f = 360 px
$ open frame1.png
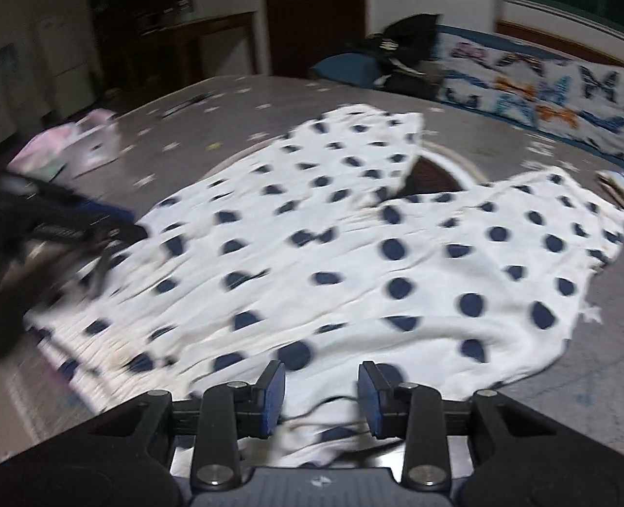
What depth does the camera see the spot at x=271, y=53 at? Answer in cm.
roughly 254.2 cm
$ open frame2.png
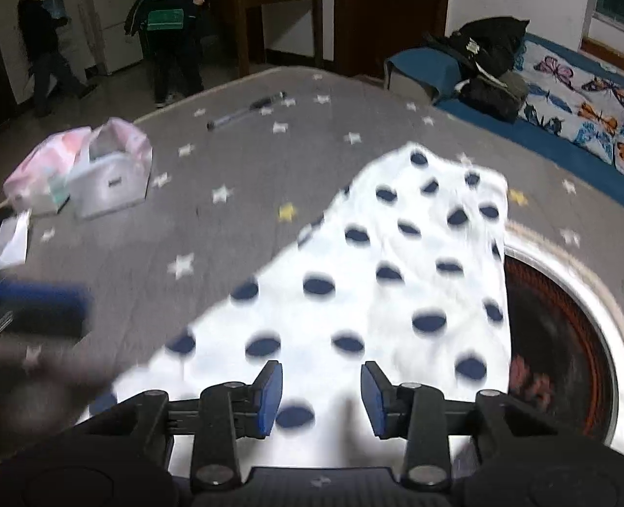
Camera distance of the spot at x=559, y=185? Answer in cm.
roughly 36.8 cm
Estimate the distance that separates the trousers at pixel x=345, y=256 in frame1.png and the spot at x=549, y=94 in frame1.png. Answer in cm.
roughly 174.7 cm
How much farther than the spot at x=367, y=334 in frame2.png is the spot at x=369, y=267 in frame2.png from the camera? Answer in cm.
roughly 3.6 cm
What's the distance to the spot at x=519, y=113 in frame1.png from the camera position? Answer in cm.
roughly 138.9 cm
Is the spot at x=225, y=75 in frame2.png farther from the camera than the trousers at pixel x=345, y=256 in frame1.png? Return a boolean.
true
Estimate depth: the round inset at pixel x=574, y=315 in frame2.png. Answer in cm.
roughly 24.0 cm
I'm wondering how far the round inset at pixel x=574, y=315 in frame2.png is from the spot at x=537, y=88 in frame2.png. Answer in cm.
roughly 154.7 cm
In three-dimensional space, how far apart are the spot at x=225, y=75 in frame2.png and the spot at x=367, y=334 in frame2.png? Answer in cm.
roughly 306.8 cm
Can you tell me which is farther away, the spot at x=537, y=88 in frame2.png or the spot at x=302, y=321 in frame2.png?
the spot at x=537, y=88 in frame2.png
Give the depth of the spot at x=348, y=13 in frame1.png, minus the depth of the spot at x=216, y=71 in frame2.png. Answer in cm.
-83.5 cm
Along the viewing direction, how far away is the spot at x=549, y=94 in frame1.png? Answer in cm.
roughly 135.0 cm
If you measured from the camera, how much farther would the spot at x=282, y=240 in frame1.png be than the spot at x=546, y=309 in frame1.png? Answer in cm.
roughly 6.2 cm
